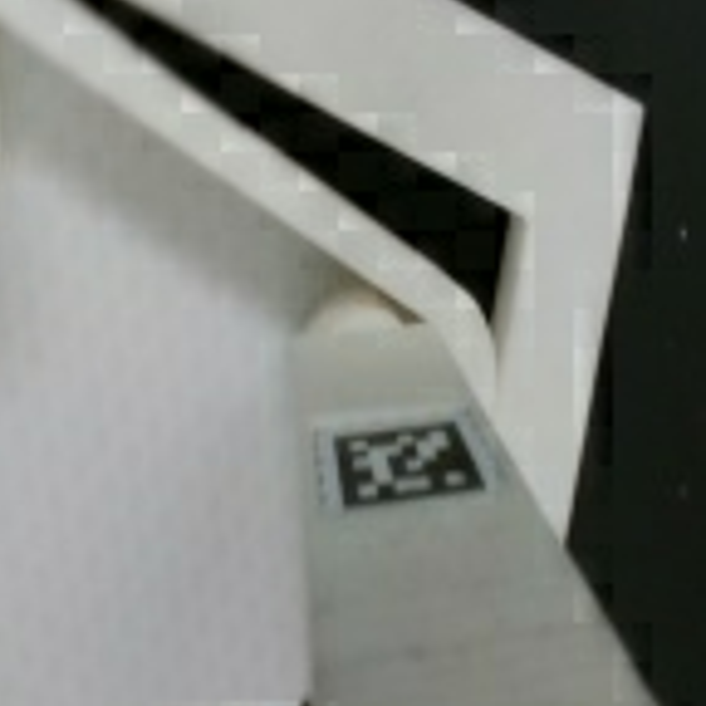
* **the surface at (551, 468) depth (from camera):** 0.17 m
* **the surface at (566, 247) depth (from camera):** 0.17 m
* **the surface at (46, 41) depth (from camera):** 0.18 m
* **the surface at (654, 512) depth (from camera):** 0.20 m
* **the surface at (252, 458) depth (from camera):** 0.20 m
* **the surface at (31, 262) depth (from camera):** 0.20 m
